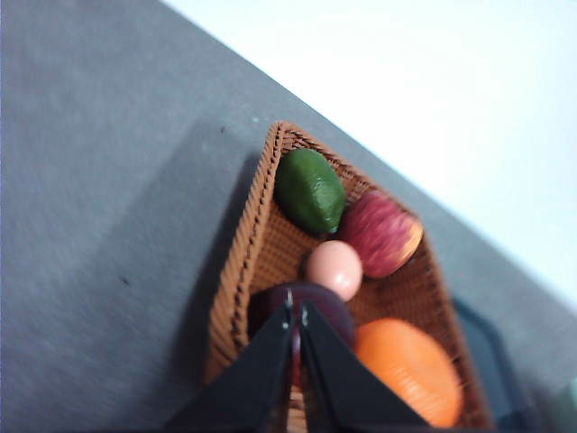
### For this image, determine the depth of the red-yellow apple at <384, 233>.
a: 82.6 cm b: 126.2 cm c: 35.3 cm d: 54.0 cm
c: 35.3 cm

### the dark purple fruit at <265, 302> further from lens than the basket at <256, 207>
a: No b: Yes
a: No

### How far apart are the green fruit at <309, 188> and the basket at <256, 207> in real space, point to point?
a: 5.0 cm b: 10.8 cm
b: 10.8 cm

### Checking: how far is the egg at <333, 269> from my camera right now?
a: 19.0 cm b: 30.2 cm c: 12.0 cm d: 7.5 cm
b: 30.2 cm

### Please tell me the depth of the orange at <406, 370> as seen from the camera.
a: 23.4 cm b: 11.9 cm
a: 23.4 cm

### Between the red-yellow apple at <384, 233> and the orange at <406, 370>, what's the distance?
a: 25.0 cm b: 4.5 cm c: 14.1 cm d: 7.9 cm
c: 14.1 cm

### In this picture, how far from the camera is point <334, 371>?
a: 17.1 cm b: 67.0 cm c: 33.8 cm d: 8.6 cm
d: 8.6 cm

